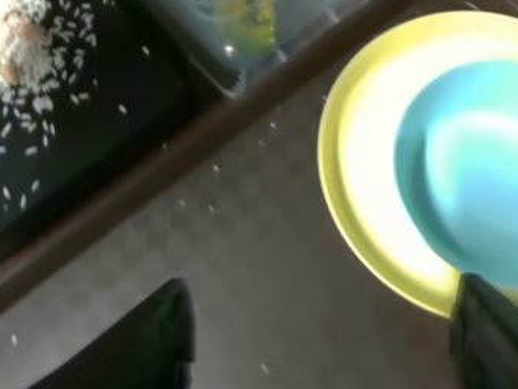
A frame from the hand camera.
measured fingertip distance to the yellow plate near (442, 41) - 25.2 centimetres
left/right shift for the light blue bowl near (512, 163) - 11.5 centimetres right
the light blue bowl forward distance from tips along the gripper's axis - 18.7 centimetres
